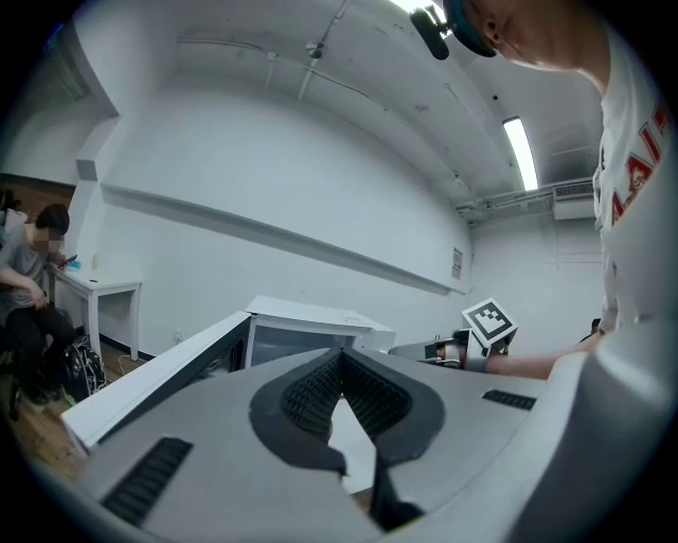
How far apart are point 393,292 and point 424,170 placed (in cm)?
198.4

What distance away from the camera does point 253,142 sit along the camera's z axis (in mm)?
1143

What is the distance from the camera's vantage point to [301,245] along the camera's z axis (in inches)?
59.70

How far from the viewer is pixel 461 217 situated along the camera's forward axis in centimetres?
278.0

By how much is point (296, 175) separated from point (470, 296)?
149.48 inches

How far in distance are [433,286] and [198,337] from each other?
2.883 meters

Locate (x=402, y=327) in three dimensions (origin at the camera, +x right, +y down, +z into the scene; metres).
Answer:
(0.904, 0.794, 2.112)

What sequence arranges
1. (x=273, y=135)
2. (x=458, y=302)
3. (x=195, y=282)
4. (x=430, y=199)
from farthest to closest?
1. (x=458, y=302)
2. (x=430, y=199)
3. (x=273, y=135)
4. (x=195, y=282)

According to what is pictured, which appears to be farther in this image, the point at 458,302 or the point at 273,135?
the point at 458,302

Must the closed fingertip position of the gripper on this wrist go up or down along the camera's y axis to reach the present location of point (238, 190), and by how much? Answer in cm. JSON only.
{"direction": "up", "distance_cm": 72.9}

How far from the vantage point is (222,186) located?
3.489 feet

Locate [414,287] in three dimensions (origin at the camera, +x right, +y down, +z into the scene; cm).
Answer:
(112.6, 24.6, 221.8)

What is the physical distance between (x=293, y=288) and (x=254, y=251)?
19.51 inches

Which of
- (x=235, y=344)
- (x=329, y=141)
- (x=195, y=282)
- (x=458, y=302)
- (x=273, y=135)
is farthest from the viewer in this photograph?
(x=458, y=302)

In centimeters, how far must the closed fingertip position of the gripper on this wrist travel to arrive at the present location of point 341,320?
38.9

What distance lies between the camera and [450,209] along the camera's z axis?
2.556 meters

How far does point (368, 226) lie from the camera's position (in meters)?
1.677

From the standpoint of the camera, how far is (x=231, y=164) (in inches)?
42.48

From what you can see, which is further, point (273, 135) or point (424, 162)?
point (424, 162)

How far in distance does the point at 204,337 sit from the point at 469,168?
132.23 inches

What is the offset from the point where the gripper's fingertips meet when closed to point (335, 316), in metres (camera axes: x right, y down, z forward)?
(-0.018, 0.099, 0.415)

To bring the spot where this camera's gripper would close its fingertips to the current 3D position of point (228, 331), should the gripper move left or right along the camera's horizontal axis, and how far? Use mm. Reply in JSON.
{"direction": "left", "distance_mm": 181}

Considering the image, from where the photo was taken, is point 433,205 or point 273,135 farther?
point 433,205

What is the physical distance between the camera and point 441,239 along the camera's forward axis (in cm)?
233.8

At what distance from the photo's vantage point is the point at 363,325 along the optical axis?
475 millimetres

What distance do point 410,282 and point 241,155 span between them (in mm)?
2483

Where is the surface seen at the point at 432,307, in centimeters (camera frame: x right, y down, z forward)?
(158.4, 60.1, 242.4)
